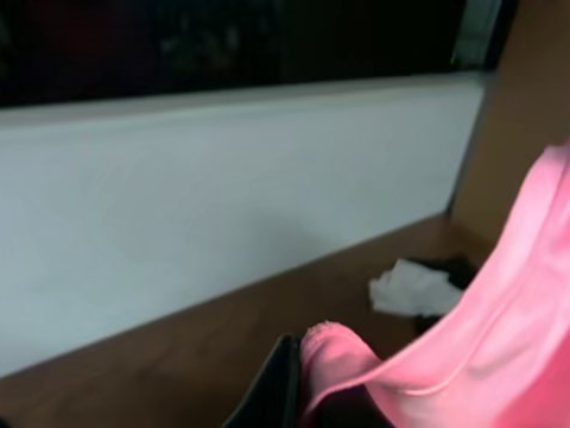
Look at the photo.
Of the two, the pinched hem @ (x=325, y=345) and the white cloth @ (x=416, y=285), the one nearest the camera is the pinched hem.
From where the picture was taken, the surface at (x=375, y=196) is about 91 centimetres away.
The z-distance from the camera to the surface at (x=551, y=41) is 78 centimetres.
